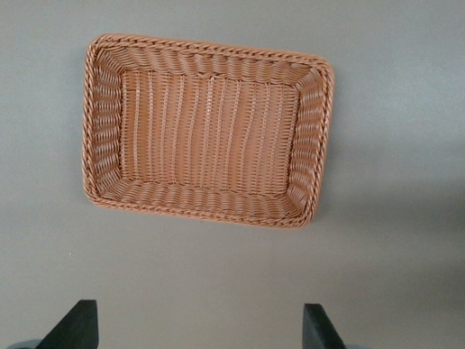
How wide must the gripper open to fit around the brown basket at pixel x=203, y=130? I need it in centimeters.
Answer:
Somewhere near 24.2 centimeters.
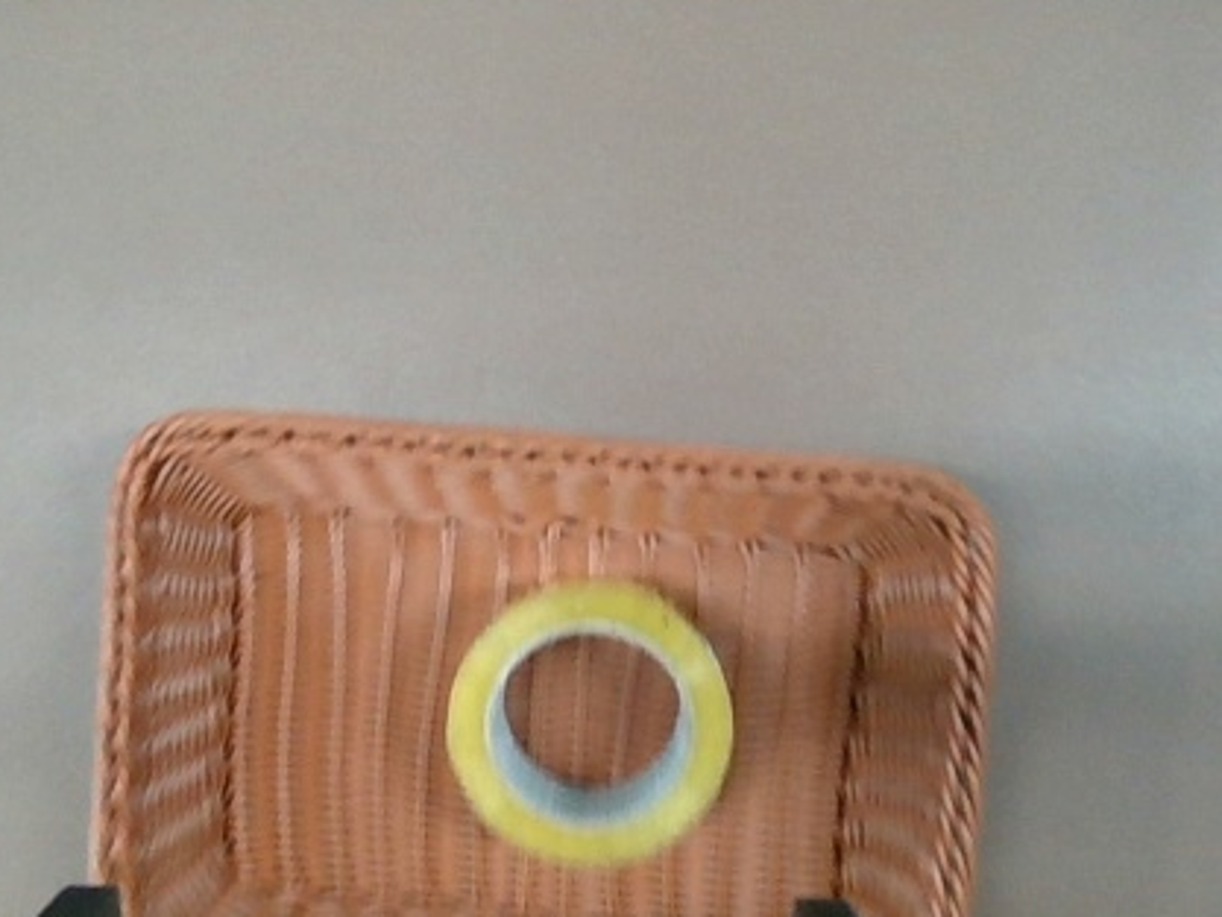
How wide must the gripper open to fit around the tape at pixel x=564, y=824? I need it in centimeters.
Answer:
Somewhere near 11.1 centimeters.
